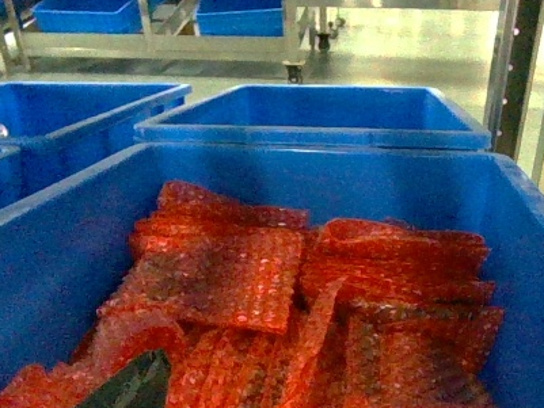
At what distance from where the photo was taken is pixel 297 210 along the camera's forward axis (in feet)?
1.61

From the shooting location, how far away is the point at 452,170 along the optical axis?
0.49 metres

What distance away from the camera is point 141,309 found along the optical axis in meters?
0.38

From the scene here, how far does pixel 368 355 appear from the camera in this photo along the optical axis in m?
0.36

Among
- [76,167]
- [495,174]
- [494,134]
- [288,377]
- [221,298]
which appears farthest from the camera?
[494,134]

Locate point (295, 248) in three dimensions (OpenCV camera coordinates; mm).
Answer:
(19, 36, 432)

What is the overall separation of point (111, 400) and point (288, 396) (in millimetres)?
222

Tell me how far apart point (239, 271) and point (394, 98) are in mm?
615

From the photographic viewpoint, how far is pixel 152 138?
1.782ft

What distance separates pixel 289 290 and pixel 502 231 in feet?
0.56

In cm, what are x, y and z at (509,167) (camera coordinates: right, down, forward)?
(20.1, -3.1, 44.4)

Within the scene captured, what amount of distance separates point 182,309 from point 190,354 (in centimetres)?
5.0

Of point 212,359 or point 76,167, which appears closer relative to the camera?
point 212,359

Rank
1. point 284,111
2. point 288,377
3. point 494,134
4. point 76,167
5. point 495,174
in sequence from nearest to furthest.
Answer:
point 288,377 → point 495,174 → point 76,167 → point 494,134 → point 284,111

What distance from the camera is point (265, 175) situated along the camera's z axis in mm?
523

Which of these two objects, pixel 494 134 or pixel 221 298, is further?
pixel 494 134

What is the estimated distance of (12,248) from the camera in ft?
1.11

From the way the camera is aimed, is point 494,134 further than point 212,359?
Yes

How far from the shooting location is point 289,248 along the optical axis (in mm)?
432

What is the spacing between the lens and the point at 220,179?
530mm

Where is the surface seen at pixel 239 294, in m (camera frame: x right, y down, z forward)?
(-0.023, 0.065, 0.385)

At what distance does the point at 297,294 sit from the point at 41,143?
1.048 ft

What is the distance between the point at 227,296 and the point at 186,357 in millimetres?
67
